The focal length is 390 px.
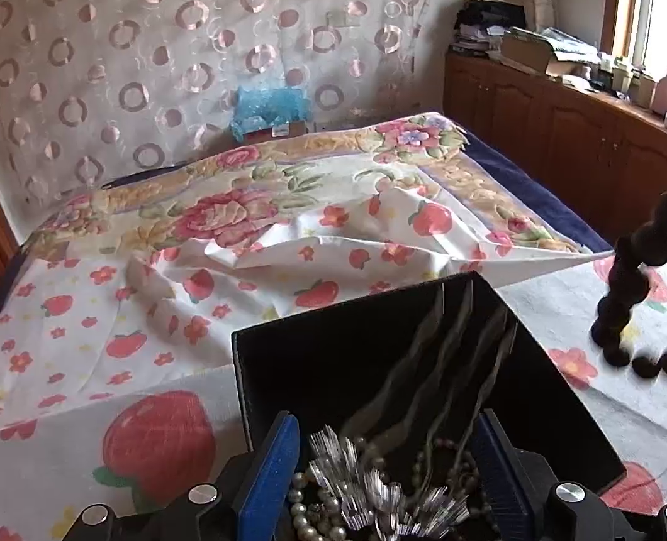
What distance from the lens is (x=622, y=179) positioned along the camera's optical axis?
1.079 meters

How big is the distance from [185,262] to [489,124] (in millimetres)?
1613

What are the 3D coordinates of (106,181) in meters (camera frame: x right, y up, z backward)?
(-1.165, 0.481, -1.703)

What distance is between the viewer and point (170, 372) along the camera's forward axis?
523 mm

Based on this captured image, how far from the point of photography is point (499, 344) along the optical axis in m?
0.173

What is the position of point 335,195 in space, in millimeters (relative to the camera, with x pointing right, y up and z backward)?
(1, 188, -962)

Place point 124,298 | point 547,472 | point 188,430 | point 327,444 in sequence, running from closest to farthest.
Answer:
point 547,472 → point 327,444 → point 188,430 → point 124,298

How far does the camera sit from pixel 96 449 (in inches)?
7.29

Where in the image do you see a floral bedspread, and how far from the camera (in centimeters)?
(275,196), 100.0 centimeters

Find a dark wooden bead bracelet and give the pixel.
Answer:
(665, 296)

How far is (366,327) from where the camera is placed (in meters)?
0.184

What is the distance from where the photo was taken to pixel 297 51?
169.4 cm

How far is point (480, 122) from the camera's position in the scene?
1799mm

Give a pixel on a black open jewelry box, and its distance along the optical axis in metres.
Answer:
(325,353), 0.183 metres

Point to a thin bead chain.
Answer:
(451, 460)

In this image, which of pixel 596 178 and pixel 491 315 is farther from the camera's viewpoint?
pixel 596 178

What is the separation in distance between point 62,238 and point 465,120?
6.259 feet

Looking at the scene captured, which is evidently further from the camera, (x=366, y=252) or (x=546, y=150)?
(x=546, y=150)

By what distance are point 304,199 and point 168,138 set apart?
116.8cm

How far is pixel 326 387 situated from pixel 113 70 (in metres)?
1.893

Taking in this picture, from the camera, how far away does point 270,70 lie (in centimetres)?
172.1
